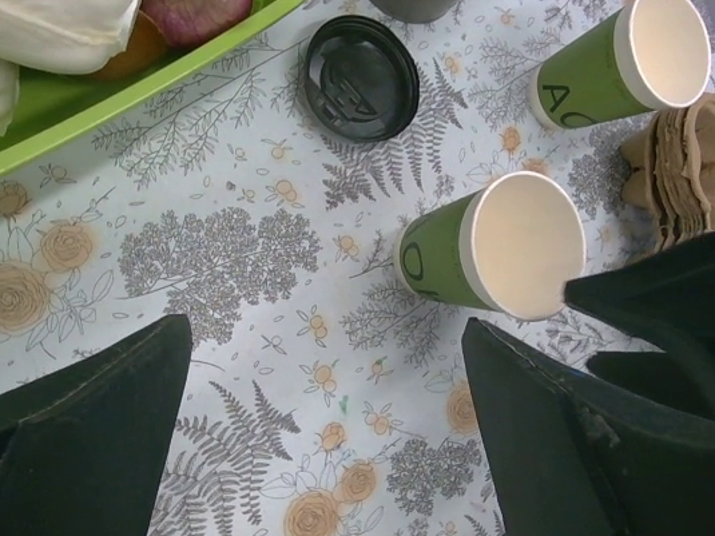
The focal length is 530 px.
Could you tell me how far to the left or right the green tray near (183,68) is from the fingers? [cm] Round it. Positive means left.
7
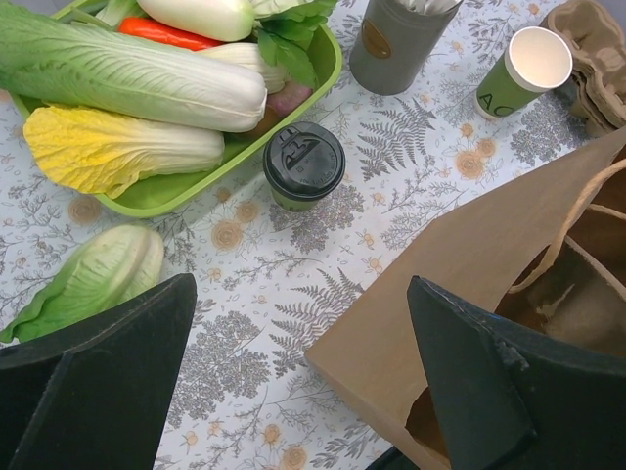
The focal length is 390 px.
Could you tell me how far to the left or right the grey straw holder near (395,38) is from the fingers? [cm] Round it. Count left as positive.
-11
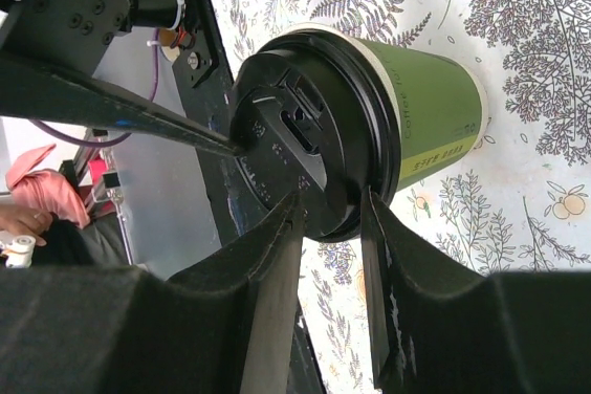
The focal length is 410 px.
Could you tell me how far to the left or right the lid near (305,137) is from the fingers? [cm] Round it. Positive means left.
1
